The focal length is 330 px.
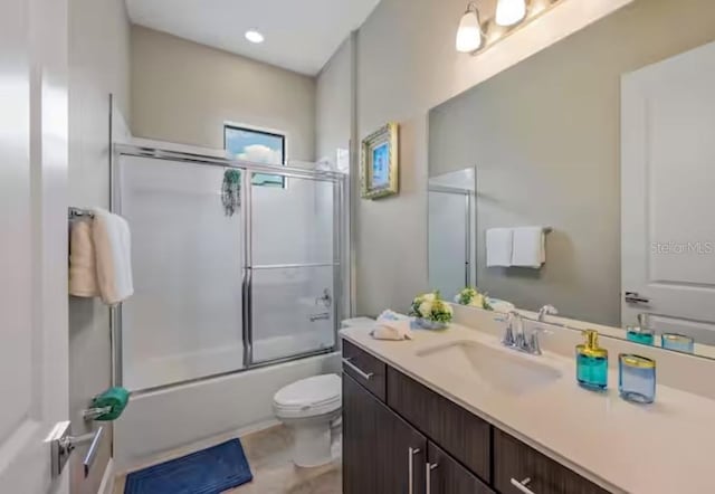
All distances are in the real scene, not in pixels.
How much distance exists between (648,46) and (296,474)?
245 cm

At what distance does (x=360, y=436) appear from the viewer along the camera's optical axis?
4.61 ft

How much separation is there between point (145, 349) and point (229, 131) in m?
2.06

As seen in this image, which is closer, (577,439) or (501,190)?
(577,439)

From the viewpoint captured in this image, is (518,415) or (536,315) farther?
(536,315)

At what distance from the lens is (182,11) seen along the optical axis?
8.18ft

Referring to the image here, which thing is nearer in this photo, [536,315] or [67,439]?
[67,439]

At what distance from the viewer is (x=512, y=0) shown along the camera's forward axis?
1.35m

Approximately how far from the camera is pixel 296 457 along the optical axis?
6.40 ft

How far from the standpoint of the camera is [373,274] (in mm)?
2512

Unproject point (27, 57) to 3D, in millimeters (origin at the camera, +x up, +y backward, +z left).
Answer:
(319, -552, 556)

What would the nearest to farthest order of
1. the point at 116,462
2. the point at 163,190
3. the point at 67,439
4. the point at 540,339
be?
the point at 67,439 → the point at 540,339 → the point at 116,462 → the point at 163,190

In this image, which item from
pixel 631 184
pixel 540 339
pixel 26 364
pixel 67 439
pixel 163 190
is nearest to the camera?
pixel 26 364

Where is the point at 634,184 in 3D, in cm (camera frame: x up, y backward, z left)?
(20, -103, -87)

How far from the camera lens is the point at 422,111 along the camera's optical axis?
1.97m

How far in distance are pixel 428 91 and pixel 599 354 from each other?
1.59m

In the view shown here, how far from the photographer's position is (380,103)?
7.79 feet

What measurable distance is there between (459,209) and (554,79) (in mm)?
671

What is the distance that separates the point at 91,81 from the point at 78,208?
2.22 ft

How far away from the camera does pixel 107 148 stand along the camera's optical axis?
1968mm

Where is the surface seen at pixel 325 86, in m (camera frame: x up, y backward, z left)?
(1.59, -3.25, 0.32)

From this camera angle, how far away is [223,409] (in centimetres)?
224

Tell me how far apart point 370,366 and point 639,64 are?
1.38 meters
